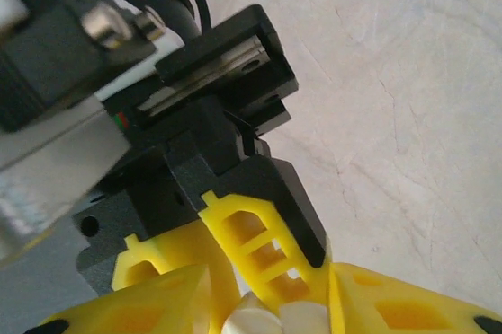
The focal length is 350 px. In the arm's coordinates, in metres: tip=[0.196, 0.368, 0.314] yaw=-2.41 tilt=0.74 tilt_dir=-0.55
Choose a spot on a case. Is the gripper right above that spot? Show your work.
Case: at (301, 333)
Going straight down, the gripper lands at: (275, 278)
Error right in the picture ≈ 0.008 m
Error up in the picture ≈ -0.012 m
Picture right, in the arm's axes = (cos(yaw), sin(yaw)) = (cos(-2.41), sin(-2.41)) = (-0.744, -0.668)
Picture up, in the arm's axes = (-sin(yaw), cos(yaw)) = (0.668, -0.744)
Move = error right * picture right + error up * picture up = 0.008 * (-0.744, -0.668) + (-0.012) * (0.668, -0.744) = (-0.014, 0.004) m
New position = tip + move = (0.196, 0.368) + (-0.014, 0.004) = (0.182, 0.372) m
Length of the move = sqrt((-0.014)^2 + 0.004^2) = 0.015 m
Lined up (within 0.02 m)? 0.015 < 0.02, so yes
